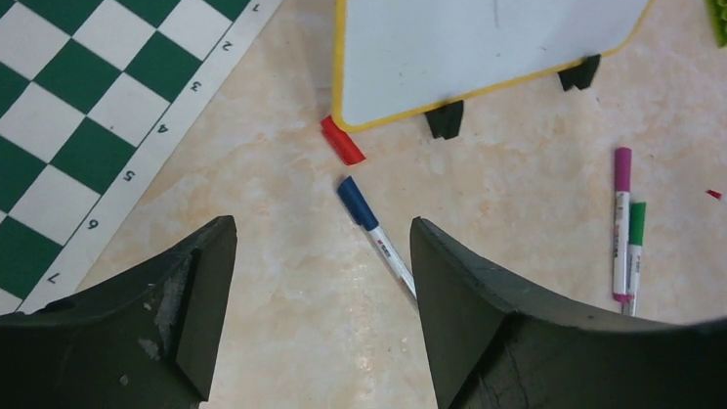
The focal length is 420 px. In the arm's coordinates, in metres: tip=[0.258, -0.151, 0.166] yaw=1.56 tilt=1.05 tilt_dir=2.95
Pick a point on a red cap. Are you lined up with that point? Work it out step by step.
Red cap: at (348, 152)
Where the gripper would land if lowered vertically: (253, 233)
Gap right in the picture ~ 0.066 m
Gap up in the picture ~ 0.059 m
Picture right, in the arm's axes = (cos(yaw), sin(yaw)) = (cos(1.56), sin(1.56)) = (0.011, 1.000)
Picture up, in the arm's axes = (-sin(yaw), cos(yaw)) = (-1.000, 0.011)
Move = gap right * picture right + gap up * picture up = 0.066 * (0.011, 1.000) + 0.059 * (-1.000, 0.011) = (-0.058, 0.067) m
New position = tip + move = (0.258, -0.151) + (-0.058, 0.067) = (0.200, -0.084) m
Length of the move = sqrt((-0.058)**2 + 0.067**2) = 0.089 m
Lined up (within 0.02 m)? 0.089 >= 0.02, so no
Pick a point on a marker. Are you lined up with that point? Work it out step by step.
Marker: at (621, 154)
Where the gripper would land if lowered vertically: (253, 233)
Gap right in the picture ~ 0.341 m
Gap up in the picture ~ 0.074 m
Picture right, in the arm's axes = (cos(yaw), sin(yaw)) = (cos(1.56), sin(1.56)) = (0.011, 1.000)
Picture up, in the arm's axes = (-sin(yaw), cos(yaw)) = (-1.000, 0.011)
Move = gap right * picture right + gap up * picture up = 0.341 * (0.011, 1.000) + 0.074 * (-1.000, 0.011) = (-0.070, 0.342) m
New position = tip + move = (0.258, -0.151) + (-0.070, 0.342) = (0.188, 0.191) m
Length of the move = sqrt((-0.070)**2 + 0.342**2) = 0.349 m
Lined up (within 0.02 m)? 0.349 >= 0.02, so no
